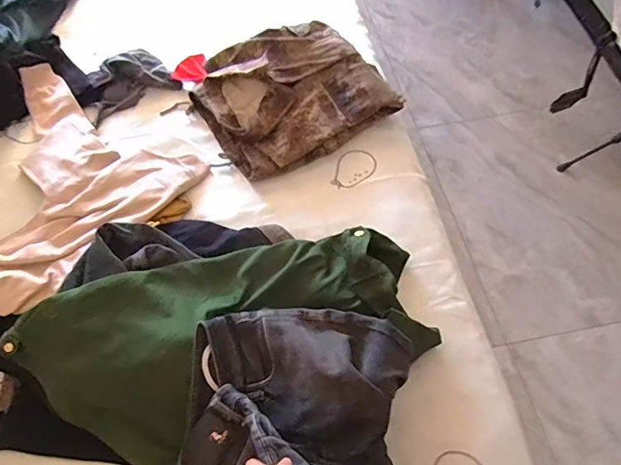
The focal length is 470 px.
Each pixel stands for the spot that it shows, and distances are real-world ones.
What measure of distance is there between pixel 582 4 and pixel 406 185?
1.641m

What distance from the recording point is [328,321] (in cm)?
72.3

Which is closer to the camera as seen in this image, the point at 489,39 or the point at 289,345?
the point at 289,345

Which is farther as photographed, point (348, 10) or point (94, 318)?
point (348, 10)

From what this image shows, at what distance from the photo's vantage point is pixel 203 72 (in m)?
1.140

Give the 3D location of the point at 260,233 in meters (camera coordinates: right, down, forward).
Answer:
(-0.098, 0.004, 0.897)

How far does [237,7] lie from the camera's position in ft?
4.410

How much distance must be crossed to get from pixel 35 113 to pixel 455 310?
1.035 m

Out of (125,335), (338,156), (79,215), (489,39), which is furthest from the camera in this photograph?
(489,39)

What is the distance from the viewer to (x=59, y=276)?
2.733 ft

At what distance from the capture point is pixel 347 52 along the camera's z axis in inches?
44.45

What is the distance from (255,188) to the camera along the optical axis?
0.992m

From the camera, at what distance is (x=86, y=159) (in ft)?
3.128

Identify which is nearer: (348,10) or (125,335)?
(125,335)

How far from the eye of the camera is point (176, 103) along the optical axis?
1.106 metres

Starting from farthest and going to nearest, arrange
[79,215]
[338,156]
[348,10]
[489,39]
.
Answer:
[489,39], [348,10], [338,156], [79,215]

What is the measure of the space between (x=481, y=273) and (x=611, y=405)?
1.612 feet

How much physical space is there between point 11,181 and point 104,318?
49.3 centimetres

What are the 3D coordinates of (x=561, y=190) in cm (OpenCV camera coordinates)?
(84.9, -13.5, 172.0)

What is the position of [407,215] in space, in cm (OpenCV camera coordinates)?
(19.2, -3.1, 98.4)

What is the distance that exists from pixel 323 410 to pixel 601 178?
1.578 metres

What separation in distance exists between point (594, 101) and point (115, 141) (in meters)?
1.739

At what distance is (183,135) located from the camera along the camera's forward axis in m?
1.072
